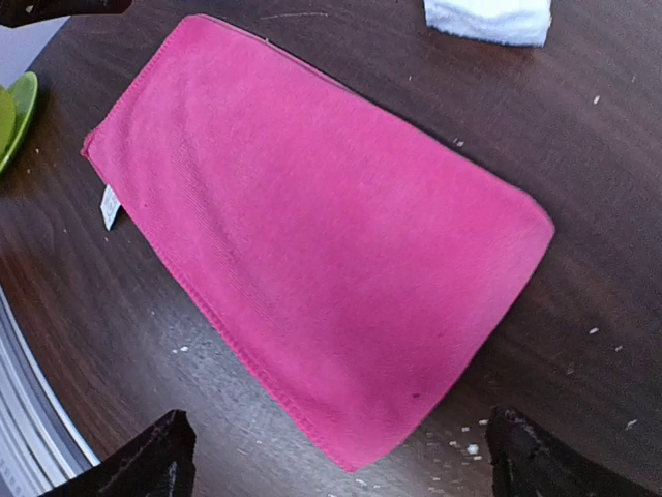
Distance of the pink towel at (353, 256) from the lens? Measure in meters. Approximately 0.169 m.
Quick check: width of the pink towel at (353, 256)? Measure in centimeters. Somewhere near 14.4 cm.
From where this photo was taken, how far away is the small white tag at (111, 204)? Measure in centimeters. Its depth is about 21.4 cm.
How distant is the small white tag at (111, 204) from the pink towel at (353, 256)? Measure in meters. The distance is about 0.178 m.
